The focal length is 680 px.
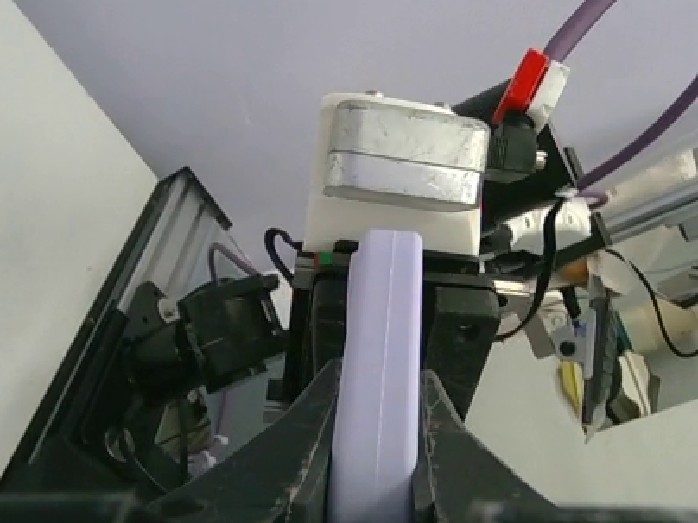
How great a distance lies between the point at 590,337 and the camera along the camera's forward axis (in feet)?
2.49

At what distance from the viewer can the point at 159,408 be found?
0.60 m

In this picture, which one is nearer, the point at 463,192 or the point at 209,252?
the point at 463,192

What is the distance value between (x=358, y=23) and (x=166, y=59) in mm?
212

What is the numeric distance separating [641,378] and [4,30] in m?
2.57

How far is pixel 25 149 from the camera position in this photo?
1.984ft

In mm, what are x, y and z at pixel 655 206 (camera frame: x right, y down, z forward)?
(365, -66, 784)

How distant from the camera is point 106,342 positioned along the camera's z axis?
0.58 meters

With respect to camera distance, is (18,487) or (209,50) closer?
(18,487)

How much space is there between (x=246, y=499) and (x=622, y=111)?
0.85 meters

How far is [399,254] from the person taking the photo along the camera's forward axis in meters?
0.13

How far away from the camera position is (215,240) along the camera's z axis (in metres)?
0.84

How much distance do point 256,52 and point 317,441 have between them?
72.2cm

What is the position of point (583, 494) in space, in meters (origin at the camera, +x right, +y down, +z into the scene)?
(0.842, 0.839, 2.334)

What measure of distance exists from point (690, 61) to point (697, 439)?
76.12 inches

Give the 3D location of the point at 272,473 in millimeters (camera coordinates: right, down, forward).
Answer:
(-10, 27, 86)

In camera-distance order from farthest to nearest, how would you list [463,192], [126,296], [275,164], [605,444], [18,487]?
[605,444] > [275,164] > [126,296] > [18,487] > [463,192]

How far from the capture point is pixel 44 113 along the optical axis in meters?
0.65

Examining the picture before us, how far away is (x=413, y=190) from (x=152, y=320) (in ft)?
1.63

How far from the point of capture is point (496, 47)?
0.78 meters

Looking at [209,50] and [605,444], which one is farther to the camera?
[605,444]

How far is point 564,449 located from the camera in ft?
8.22

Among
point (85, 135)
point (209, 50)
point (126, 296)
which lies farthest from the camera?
point (209, 50)
